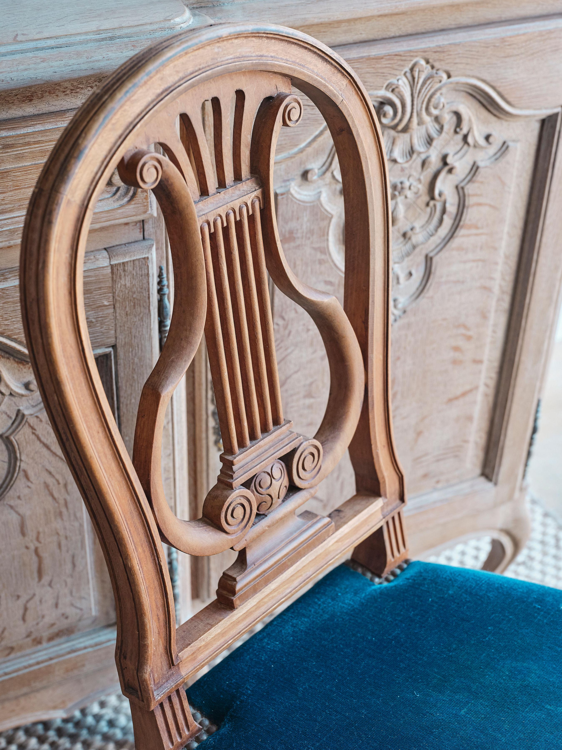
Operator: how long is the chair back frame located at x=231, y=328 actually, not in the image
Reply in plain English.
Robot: It measures roughly 49.0 centimeters.
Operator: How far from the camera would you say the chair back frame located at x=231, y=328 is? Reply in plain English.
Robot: Maybe 82.4 centimeters.
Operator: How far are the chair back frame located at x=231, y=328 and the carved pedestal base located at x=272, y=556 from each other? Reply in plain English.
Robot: Roughly 19.4 centimeters.
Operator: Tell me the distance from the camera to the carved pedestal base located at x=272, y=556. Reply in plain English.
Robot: Roughly 91.0 centimeters.
